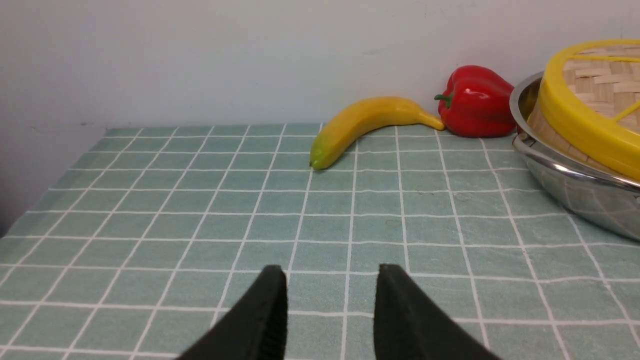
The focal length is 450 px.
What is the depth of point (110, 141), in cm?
55.9
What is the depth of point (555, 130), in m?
0.38
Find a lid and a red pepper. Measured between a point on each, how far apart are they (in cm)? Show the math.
Lid: at (590, 90), depth ≈ 37.8 cm
Red pepper: at (474, 110), depth ≈ 49.4 cm
Gap across the image ≈ 5.8 cm
Depth gap = 49.4 - 37.8 = 11.6 cm
Total distance = sqrt(gap across the image^2 + depth gap^2) = sqrt(5.8^2 + 11.6^2) = 13.0 cm
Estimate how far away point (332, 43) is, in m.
0.53
